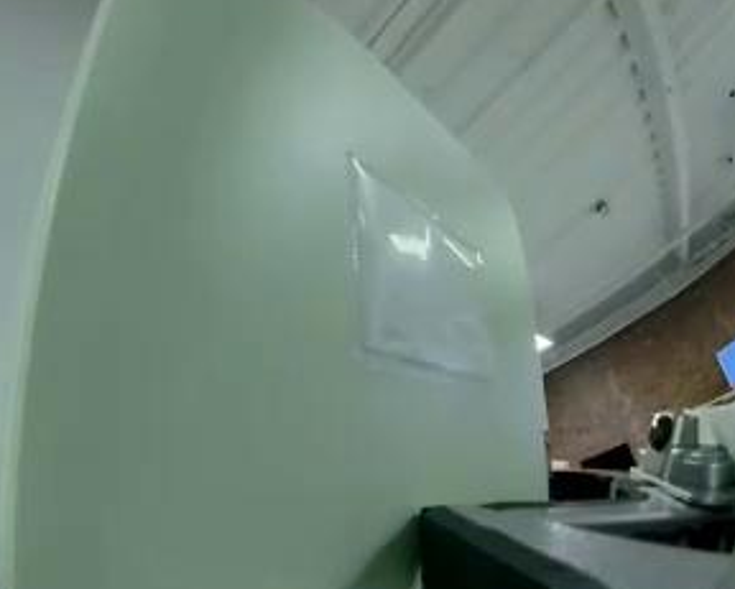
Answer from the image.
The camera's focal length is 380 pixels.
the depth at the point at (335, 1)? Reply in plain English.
Roughly 4.6ft from the viewpoint.

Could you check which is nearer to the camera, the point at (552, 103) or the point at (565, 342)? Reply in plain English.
That would be the point at (552, 103).

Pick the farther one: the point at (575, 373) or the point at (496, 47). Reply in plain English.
The point at (575, 373).

